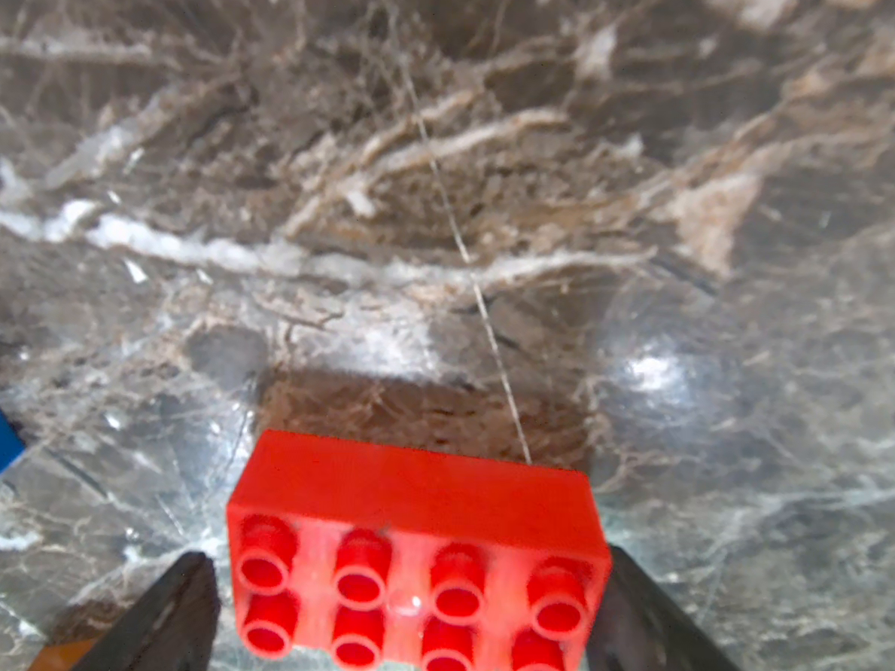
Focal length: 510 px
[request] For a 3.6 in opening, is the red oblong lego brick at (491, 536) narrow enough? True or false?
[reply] True
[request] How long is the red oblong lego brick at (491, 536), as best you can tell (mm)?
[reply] 62 mm
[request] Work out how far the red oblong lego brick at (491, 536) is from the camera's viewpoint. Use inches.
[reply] 3.2 in
